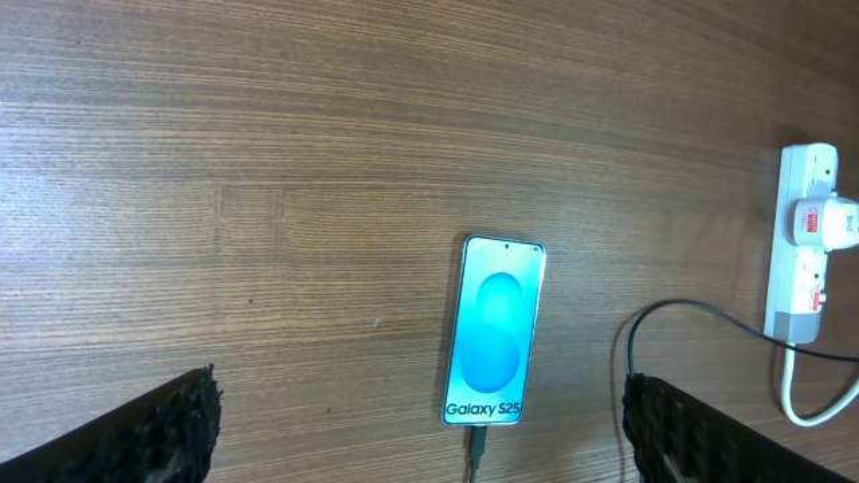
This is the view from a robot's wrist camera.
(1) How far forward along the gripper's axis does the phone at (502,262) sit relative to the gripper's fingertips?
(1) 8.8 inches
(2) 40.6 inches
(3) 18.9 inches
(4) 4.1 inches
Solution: 1
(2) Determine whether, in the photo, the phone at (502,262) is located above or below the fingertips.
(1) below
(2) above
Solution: 2
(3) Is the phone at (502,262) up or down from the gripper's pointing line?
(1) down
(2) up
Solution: 1
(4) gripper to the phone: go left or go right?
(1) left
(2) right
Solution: 2
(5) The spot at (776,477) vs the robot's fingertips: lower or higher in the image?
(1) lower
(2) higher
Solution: 1
